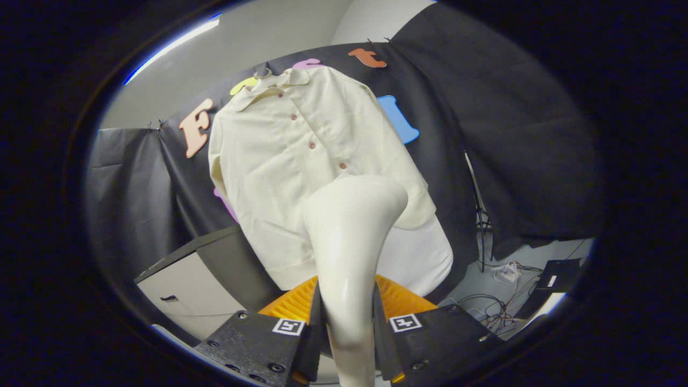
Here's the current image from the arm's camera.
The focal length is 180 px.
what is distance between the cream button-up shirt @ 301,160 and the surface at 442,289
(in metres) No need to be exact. 1.09 m
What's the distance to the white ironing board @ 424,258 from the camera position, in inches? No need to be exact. 13 in
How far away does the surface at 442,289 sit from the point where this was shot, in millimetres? 818 mm
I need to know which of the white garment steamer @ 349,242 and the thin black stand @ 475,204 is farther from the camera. The thin black stand
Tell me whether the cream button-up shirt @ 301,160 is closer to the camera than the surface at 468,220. Yes
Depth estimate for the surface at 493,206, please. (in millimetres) 811 mm
